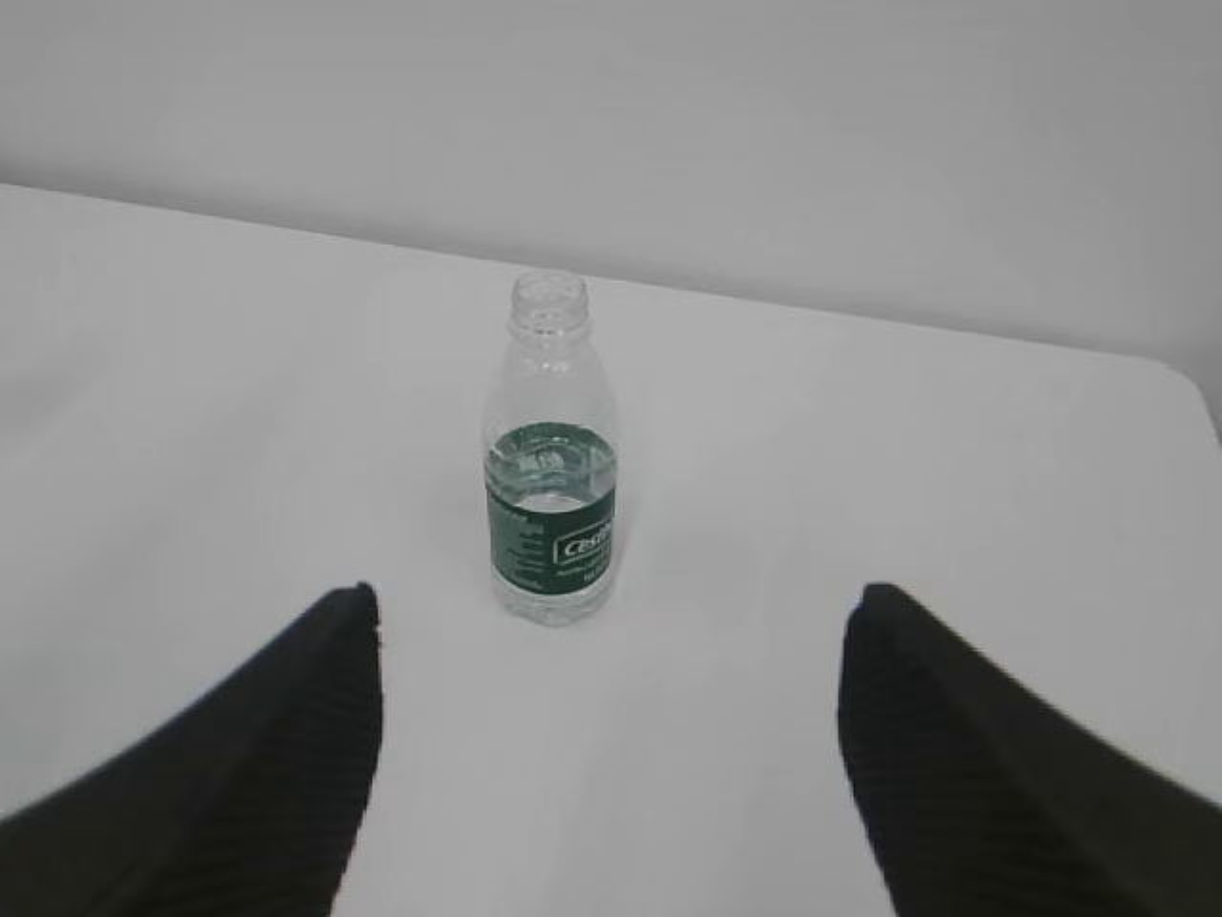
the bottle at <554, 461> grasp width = 5.7 centimeters
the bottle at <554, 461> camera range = 38.7 centimeters
